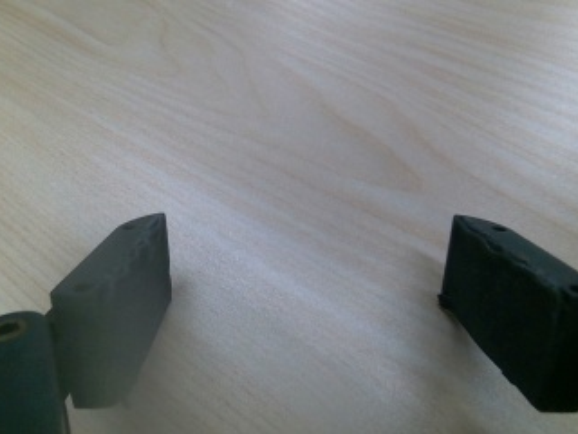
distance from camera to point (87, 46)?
Estimated at 15.2 centimetres.
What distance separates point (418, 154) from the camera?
The camera is 13.0 centimetres from point (418, 154).
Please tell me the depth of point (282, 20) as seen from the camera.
16.2 centimetres from the camera.
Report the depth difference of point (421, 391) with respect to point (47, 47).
-5.6 centimetres.
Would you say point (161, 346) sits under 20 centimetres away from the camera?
yes
